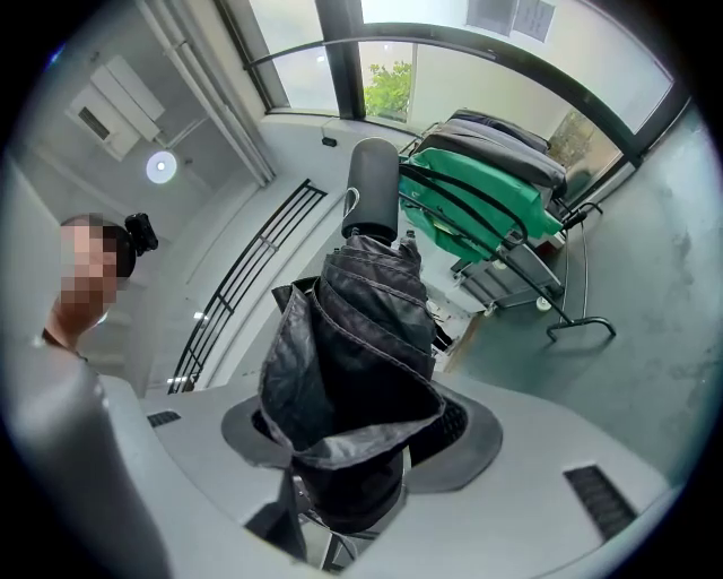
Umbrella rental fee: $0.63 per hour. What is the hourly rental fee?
The rental fee is $0.63 per hour.
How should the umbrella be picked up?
Grip it firmly by its handle and keep the loose fabric from snagging.
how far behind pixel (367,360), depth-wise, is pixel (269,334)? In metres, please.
2.30 m
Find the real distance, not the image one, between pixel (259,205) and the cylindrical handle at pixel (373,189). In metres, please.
3.92 m
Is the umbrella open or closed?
The umbrella is closed, with its fabric loosely gathered.
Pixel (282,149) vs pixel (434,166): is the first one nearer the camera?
No
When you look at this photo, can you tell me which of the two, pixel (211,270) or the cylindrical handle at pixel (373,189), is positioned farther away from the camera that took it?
Pixel (211,270)
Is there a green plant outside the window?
Yes, green leaves can be seen through the window.
